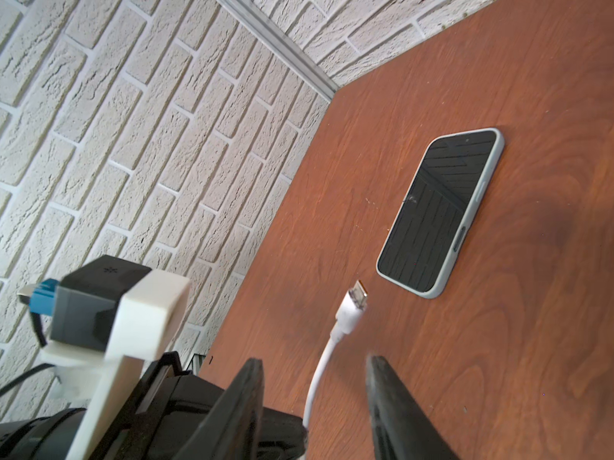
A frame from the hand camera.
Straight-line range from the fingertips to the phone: 0.195 m.
